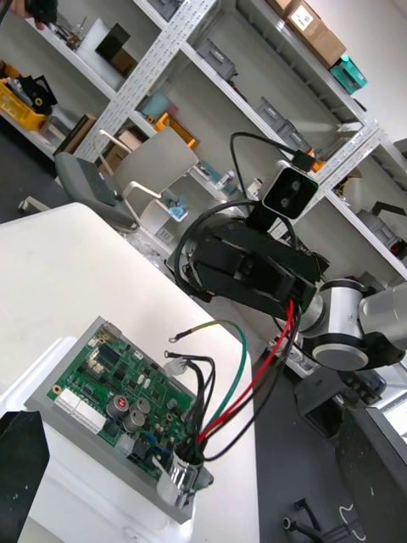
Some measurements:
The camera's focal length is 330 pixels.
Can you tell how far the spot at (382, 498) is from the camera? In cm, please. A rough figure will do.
Around 8 centimetres.
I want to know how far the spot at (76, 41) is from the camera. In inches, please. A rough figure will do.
Around 94 inches.
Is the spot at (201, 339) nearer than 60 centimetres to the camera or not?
no
